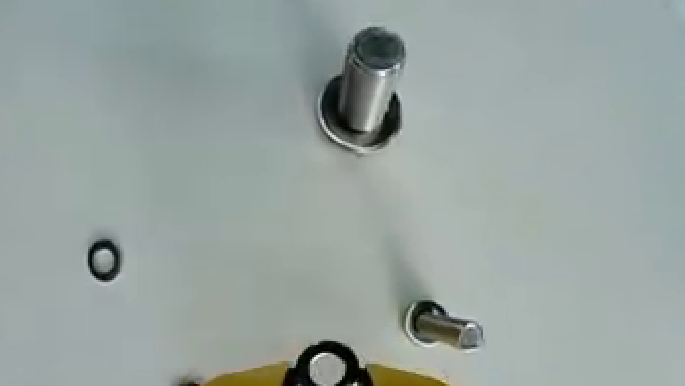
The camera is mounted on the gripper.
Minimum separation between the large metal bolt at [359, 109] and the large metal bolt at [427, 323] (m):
0.067
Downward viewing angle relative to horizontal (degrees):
77
